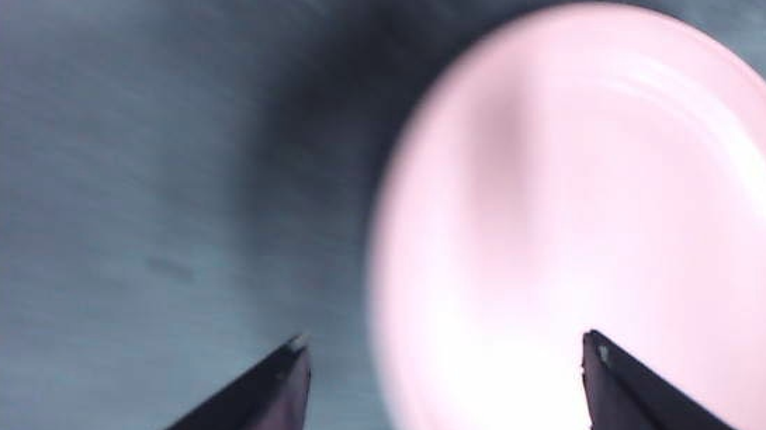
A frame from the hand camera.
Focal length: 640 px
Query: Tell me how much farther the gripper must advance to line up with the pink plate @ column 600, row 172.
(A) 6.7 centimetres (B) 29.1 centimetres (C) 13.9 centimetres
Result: (C)
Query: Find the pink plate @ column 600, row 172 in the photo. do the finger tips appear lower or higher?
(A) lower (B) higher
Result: (A)
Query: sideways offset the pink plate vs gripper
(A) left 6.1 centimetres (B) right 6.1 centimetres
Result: (B)
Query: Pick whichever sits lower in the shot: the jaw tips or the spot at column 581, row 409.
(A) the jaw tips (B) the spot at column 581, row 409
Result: (B)
